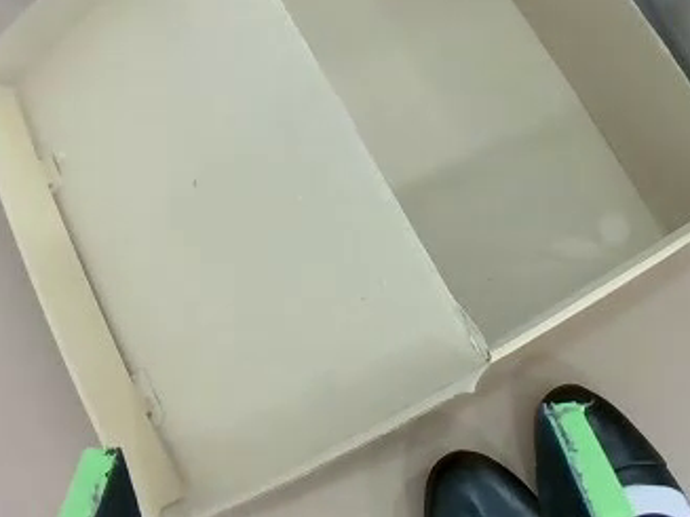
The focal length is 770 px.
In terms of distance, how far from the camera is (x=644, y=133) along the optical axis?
0.467 m

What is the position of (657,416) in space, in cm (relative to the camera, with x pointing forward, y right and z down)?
(45.7, 19.7, 10.3)

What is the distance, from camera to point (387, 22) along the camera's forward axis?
1.712 feet

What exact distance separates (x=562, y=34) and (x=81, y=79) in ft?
1.051

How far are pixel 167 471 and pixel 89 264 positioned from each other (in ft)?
0.448

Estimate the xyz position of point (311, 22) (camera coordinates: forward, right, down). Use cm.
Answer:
(52.4, -2.3, -16.6)

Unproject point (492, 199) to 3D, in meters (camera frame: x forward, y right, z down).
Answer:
(0.493, 0.096, -0.037)

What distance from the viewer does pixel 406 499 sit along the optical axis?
1.482 ft

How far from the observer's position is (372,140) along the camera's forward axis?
0.501 meters

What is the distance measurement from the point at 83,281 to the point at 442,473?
0.812 feet

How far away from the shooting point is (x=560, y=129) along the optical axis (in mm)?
502

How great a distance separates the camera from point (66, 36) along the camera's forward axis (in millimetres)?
458

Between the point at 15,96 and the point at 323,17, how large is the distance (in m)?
0.223

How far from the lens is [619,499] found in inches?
4.13

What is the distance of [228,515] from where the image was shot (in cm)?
45.2

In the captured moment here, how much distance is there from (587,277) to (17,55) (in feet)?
1.310

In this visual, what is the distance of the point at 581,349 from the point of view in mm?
468

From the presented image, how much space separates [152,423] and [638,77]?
0.366m
